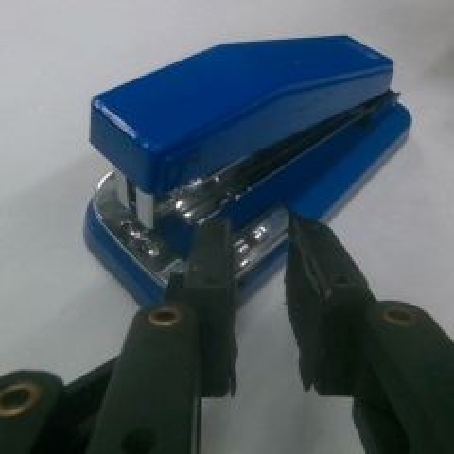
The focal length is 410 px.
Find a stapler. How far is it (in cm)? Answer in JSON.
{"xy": [244, 137], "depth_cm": 9.9}
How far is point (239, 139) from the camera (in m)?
0.097
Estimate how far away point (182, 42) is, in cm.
20.2
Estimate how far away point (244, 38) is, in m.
0.210
